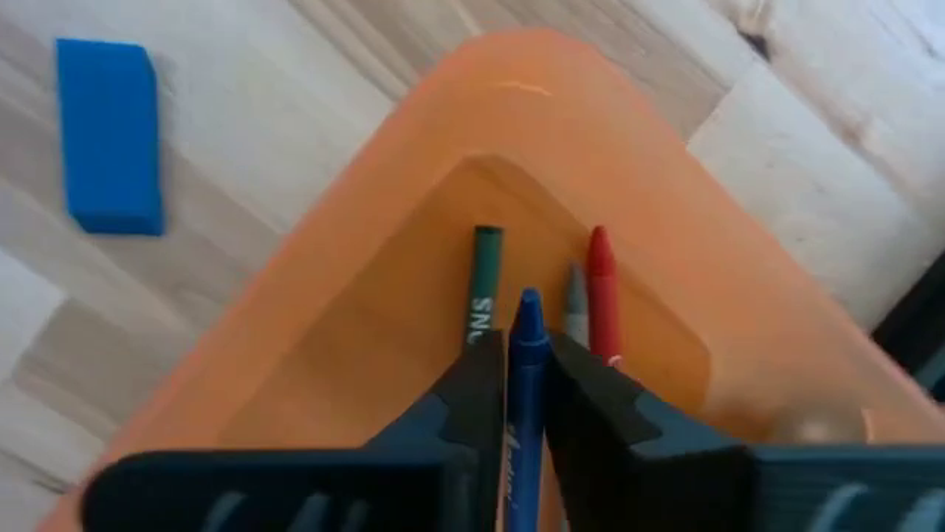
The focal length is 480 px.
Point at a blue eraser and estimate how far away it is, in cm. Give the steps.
Pixel: (107, 71)
Edges: (104, 43), (116, 232)
Size in pixels = √((116 - 104)² + (232 - 43)²) = 189 px
Actual size ≈ 4.9 cm
Distance = focal length × actual size / size in pixels = 480 × 4.9 / 189 = 12.4 cm
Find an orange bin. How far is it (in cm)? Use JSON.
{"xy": [526, 145], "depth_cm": 13.6}
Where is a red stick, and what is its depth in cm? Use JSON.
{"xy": [601, 266], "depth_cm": 13.6}
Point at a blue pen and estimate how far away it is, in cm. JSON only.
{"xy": [529, 346], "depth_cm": 9.3}
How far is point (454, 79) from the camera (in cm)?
13.3
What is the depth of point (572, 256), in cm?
14.2
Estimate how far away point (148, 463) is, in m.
0.035
